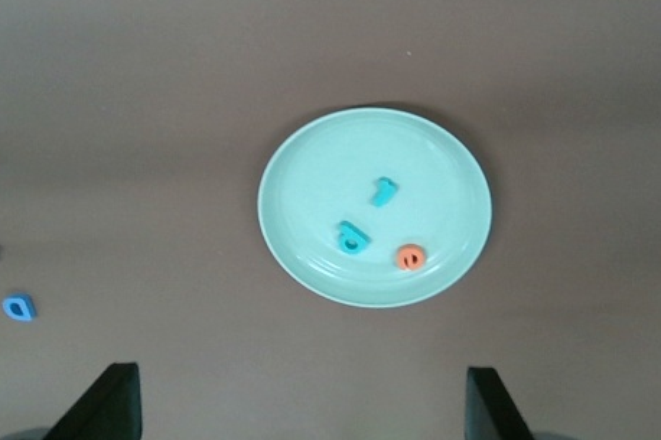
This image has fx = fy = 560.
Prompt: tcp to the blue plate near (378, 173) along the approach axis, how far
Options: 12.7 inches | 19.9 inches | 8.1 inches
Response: 12.7 inches

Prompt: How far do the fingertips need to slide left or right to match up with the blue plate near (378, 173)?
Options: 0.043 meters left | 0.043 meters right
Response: 0.043 meters right

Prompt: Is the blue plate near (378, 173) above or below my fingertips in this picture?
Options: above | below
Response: above

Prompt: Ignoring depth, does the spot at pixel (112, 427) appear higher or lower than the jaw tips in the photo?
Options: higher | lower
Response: lower

